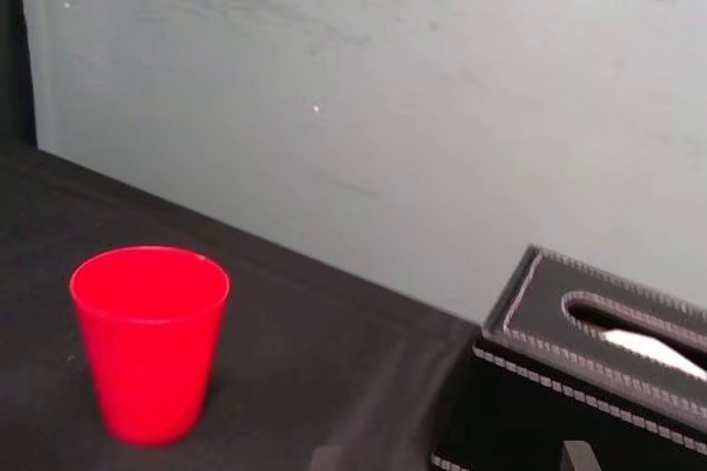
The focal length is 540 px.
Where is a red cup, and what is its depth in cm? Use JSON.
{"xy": [148, 343], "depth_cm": 22.1}
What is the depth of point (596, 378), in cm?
23.4
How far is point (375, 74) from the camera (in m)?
0.665
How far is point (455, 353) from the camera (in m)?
0.392
